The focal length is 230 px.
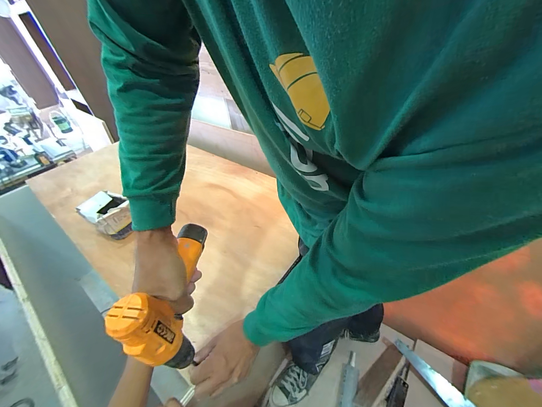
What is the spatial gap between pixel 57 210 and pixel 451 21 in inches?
45.78

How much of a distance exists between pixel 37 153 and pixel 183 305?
270.4 centimetres

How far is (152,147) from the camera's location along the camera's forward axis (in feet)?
0.991

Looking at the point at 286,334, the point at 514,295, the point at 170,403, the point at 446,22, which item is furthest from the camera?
the point at 514,295

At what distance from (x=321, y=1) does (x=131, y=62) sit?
0.856 ft

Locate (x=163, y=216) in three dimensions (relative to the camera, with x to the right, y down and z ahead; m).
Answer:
(-0.148, 0.018, 0.317)

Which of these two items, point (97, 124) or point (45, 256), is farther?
point (97, 124)

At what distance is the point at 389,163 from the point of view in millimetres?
142

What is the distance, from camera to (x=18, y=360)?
156.2cm

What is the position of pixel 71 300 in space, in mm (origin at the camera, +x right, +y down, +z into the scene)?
(-1040, 503, 1194)

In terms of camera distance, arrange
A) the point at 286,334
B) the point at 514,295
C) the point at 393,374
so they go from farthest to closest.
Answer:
the point at 393,374 > the point at 514,295 > the point at 286,334

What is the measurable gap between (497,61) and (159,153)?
0.320 meters

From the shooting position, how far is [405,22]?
0.097 meters

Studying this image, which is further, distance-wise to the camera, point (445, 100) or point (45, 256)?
point (45, 256)

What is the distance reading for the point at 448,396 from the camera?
804mm

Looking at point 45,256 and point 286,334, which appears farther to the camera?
point 45,256

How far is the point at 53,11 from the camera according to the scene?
1217 millimetres

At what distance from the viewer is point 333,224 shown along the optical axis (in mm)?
307

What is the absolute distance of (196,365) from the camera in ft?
1.346

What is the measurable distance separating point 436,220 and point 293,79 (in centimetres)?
13.1

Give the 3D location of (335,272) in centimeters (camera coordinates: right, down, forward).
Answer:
(8.6, 9.2, 30.7)

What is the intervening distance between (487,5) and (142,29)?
308mm

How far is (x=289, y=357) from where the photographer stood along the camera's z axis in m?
0.979
